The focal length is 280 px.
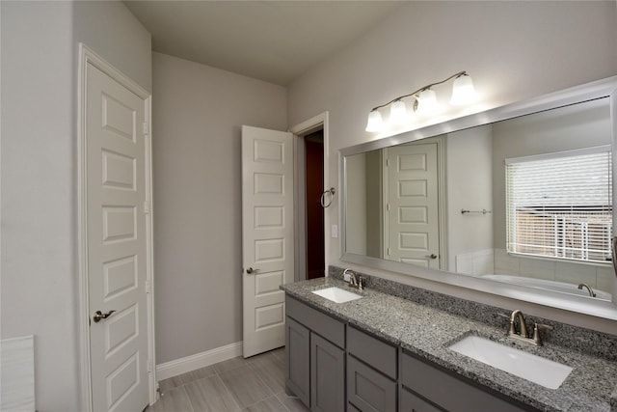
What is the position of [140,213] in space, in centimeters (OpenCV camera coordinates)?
(-121, 6, 203)

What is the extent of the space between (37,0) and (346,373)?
2473 mm

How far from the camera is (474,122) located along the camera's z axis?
4.90ft

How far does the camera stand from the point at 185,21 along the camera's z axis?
2.05 metres

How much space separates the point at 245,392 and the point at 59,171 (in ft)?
6.50

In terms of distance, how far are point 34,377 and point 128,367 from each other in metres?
0.61

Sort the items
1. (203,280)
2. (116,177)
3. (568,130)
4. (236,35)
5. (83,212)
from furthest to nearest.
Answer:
(203,280) > (236,35) > (116,177) > (83,212) > (568,130)

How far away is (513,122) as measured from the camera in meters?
1.36

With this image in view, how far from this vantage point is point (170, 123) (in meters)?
2.50

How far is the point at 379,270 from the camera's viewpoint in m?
2.07

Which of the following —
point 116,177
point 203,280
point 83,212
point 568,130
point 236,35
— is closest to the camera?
point 568,130

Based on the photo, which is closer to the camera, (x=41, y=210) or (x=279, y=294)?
(x=41, y=210)

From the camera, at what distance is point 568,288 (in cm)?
119

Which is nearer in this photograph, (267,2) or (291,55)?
(267,2)

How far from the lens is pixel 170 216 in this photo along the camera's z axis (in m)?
2.48

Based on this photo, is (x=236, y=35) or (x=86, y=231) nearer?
(x=86, y=231)

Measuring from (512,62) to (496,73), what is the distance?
7 centimetres

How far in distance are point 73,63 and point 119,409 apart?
2.01m

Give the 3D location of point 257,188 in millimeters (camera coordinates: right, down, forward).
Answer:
(-500, -171, 2801)

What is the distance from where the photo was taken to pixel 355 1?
1852 millimetres

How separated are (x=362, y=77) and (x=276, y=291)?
2.14 m

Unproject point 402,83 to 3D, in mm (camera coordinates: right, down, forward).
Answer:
(632, -823, 1905)

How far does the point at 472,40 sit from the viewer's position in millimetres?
1525
